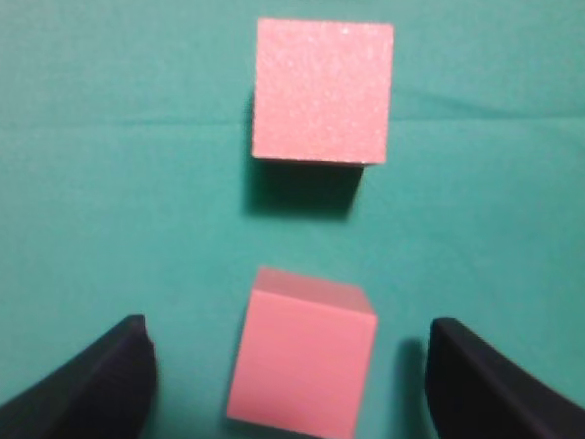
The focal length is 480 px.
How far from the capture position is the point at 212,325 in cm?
14.0

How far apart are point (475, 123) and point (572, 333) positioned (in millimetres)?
66

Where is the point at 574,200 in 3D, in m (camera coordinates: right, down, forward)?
(0.080, -0.005, 0.138)

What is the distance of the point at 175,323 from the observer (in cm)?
14.0

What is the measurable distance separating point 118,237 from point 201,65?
0.05m

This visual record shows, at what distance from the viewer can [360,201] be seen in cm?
13.8

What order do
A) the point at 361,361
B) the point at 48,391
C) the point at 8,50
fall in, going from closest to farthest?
1. the point at 48,391
2. the point at 361,361
3. the point at 8,50

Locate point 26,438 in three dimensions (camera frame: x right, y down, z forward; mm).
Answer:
(-38, 31, 70)

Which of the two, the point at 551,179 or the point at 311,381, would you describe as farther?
the point at 551,179

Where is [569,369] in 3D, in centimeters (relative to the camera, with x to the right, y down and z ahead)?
(7.9, 4.3, 14.1)

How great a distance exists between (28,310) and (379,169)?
10.8cm

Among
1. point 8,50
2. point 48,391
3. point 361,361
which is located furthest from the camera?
point 8,50

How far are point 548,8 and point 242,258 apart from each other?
111 mm

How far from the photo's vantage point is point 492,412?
87 mm

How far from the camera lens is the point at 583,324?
0.14 m

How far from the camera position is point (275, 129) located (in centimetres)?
10.9

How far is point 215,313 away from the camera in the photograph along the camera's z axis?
139 mm

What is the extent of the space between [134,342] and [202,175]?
0.166 feet

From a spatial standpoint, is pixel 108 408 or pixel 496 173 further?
pixel 496 173

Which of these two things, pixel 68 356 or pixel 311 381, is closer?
pixel 311 381

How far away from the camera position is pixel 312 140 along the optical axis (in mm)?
109

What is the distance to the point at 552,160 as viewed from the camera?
0.14 metres
